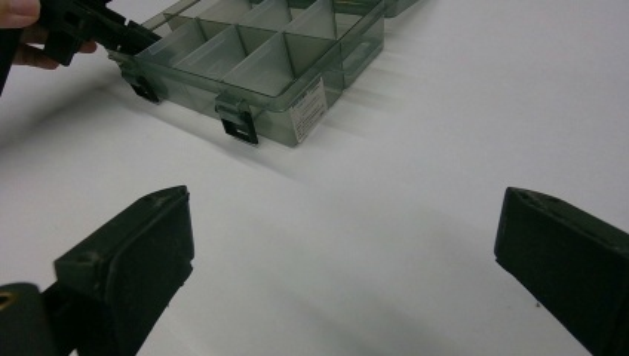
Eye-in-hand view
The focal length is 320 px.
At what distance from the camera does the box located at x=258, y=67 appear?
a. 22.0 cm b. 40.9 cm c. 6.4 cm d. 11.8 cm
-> a
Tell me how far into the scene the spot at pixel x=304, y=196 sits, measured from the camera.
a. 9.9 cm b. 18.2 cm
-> b
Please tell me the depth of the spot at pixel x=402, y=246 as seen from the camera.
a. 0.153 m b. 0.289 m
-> a
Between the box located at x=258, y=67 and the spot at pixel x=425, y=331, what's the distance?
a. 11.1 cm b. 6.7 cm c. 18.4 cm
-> c
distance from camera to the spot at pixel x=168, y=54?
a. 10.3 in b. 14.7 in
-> a
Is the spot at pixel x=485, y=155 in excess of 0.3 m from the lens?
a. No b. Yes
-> a
